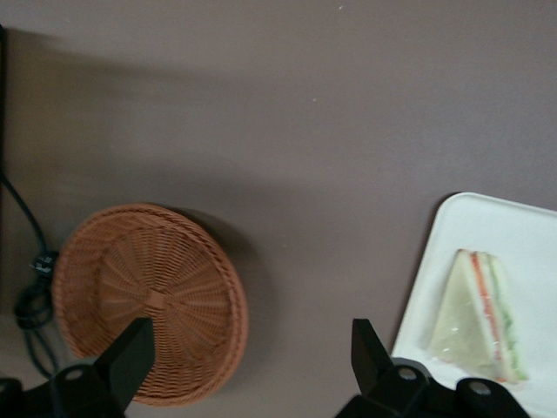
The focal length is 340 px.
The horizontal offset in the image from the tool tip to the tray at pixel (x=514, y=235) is 30 centimeters to the right.
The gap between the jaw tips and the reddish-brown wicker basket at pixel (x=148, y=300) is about 40 centimeters.
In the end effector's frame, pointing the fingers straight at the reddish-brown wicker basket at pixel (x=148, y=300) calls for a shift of 18 centimeters to the left and 13 centimeters down.
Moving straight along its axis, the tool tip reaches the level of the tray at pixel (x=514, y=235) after 25 centimeters.
